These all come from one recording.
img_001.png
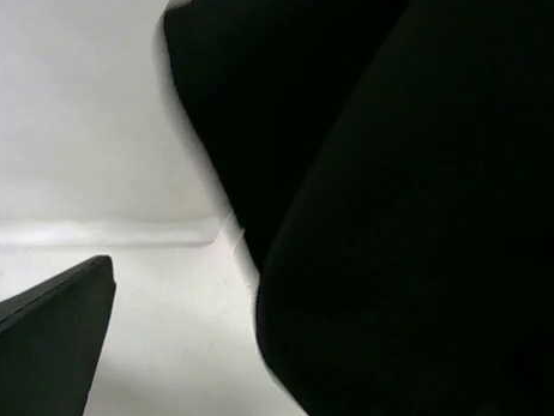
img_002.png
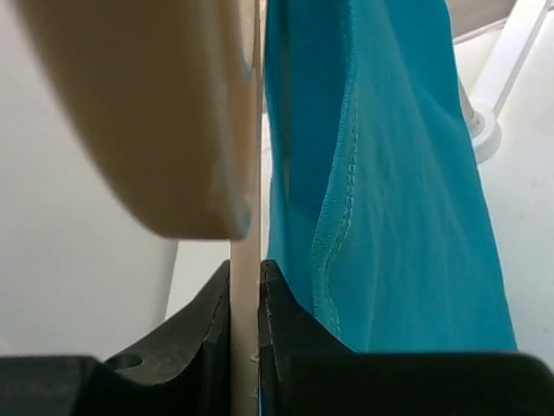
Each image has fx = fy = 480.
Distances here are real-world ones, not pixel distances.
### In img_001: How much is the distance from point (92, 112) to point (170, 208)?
122mm

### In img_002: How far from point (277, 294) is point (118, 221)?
564mm

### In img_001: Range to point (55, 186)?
284mm

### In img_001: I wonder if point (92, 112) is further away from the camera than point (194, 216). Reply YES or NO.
NO

